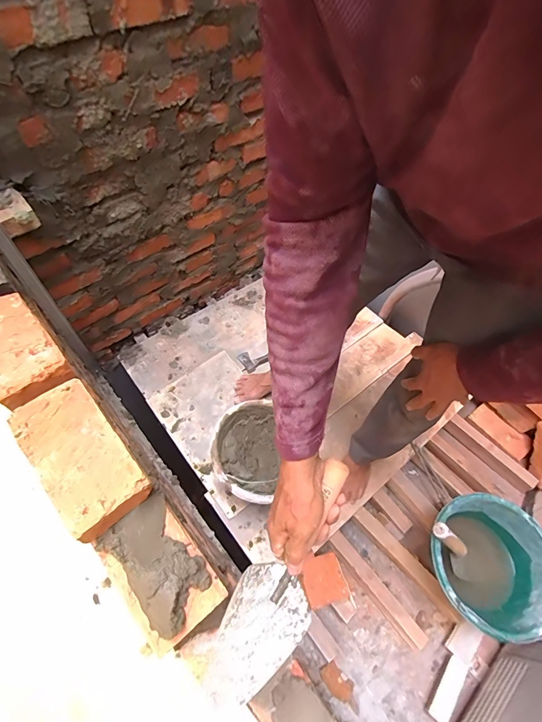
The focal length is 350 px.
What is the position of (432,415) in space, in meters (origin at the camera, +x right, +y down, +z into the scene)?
(0.291, 0.099, 0.634)

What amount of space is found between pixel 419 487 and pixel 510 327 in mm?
738

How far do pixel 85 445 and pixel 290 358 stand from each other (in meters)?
0.298

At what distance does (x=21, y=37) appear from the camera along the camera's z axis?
553mm

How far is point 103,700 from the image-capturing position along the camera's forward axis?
0.661m

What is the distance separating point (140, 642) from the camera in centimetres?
71.5

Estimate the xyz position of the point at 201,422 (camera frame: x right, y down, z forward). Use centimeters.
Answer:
(-21.0, 18.6, 106.8)

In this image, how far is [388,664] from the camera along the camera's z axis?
846mm

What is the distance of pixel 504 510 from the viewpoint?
823 millimetres

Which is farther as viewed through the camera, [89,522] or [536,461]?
[536,461]

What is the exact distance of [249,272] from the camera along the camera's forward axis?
1.425 m

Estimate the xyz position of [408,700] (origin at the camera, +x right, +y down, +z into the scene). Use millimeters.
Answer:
(317, 782, 811)

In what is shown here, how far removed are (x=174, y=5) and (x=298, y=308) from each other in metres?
0.752

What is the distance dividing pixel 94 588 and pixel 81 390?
0.504 metres

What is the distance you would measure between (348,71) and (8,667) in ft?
3.369

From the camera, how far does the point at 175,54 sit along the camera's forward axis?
0.729 metres

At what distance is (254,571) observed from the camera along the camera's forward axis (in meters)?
0.445

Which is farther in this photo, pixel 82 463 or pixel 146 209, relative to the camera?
pixel 146 209

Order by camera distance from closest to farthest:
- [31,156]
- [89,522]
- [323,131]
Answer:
[323,131] < [89,522] < [31,156]

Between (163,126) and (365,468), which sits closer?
(163,126)

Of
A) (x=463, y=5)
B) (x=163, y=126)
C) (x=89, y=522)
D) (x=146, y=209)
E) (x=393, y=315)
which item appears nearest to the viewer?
(x=463, y=5)

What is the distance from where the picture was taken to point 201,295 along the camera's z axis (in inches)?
51.54

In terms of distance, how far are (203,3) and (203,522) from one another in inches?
47.65
